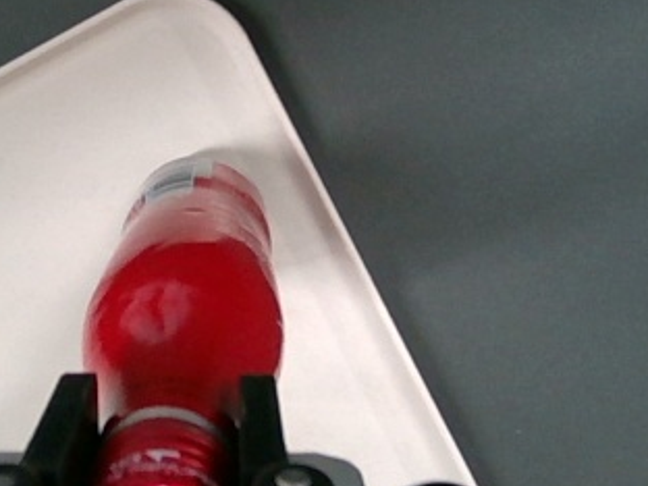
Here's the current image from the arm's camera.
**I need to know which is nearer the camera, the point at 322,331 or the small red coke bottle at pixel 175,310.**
The small red coke bottle at pixel 175,310

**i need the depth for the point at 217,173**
Roughly 263 mm

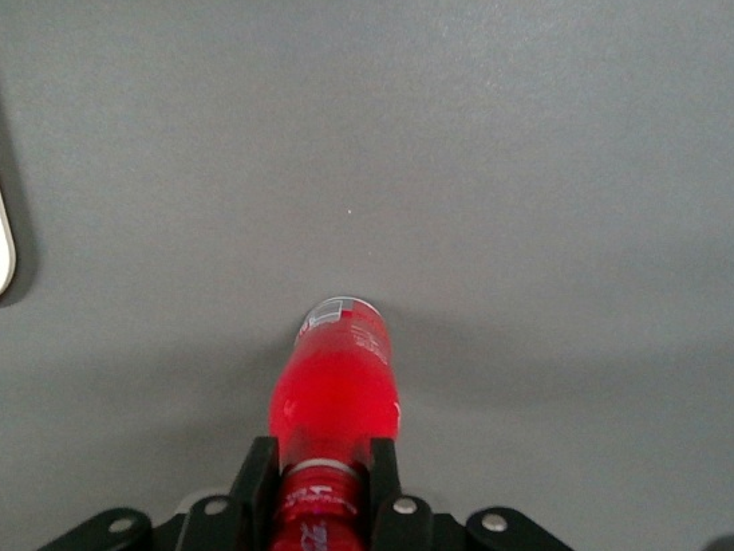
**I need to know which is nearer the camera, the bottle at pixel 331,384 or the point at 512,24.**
The bottle at pixel 331,384

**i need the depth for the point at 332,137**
Roughly 286 mm

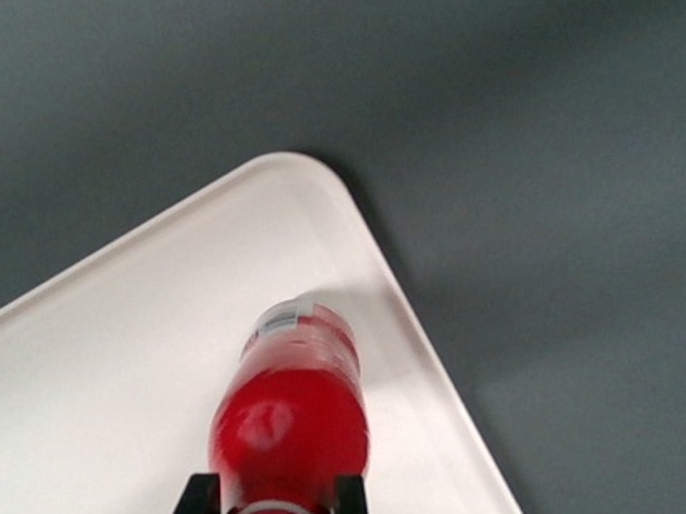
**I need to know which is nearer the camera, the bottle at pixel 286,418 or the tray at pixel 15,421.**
The bottle

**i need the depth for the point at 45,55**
Roughly 315 mm

